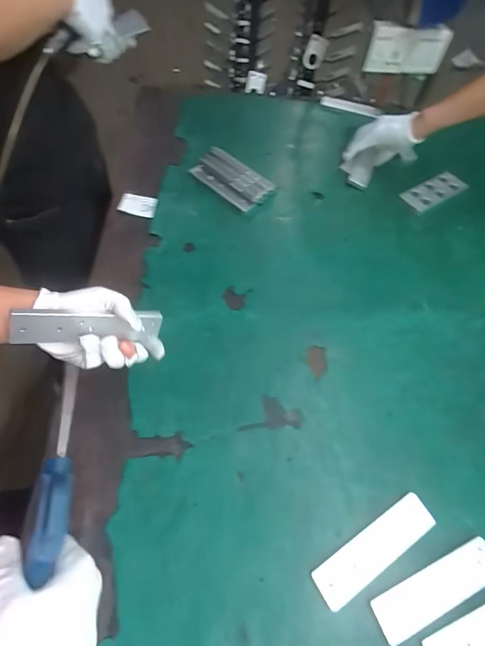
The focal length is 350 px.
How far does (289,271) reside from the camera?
0.596 metres

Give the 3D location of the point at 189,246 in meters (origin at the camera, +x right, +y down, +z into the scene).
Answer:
(-0.094, -0.134, 0.614)

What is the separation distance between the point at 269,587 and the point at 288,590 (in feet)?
0.064

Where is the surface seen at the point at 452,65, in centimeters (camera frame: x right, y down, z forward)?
(61.3, -75.3, 102.0)

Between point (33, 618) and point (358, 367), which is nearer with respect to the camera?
point (33, 618)

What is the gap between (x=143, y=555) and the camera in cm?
37.2

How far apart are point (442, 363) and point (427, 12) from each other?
28.73 inches

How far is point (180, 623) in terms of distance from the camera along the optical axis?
13.60 inches

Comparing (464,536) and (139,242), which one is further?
(139,242)

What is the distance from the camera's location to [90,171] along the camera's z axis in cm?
62.9

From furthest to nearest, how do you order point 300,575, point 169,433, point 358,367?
point 358,367 > point 169,433 > point 300,575

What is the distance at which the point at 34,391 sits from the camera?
1.238 meters

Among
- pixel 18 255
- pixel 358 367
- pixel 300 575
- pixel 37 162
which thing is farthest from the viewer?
pixel 18 255

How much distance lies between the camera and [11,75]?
45.3cm

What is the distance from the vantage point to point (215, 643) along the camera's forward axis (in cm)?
34.1

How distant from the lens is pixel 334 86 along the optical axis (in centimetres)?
136.4

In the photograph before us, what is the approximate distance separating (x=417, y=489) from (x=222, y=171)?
0.627 m

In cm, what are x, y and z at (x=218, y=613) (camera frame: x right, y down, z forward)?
(-2.4, 29.4, 35.3)

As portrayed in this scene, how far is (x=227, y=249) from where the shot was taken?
614 mm

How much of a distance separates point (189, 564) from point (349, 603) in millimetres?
172

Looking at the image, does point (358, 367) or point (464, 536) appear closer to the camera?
point (464, 536)

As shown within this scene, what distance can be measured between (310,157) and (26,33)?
53.6cm
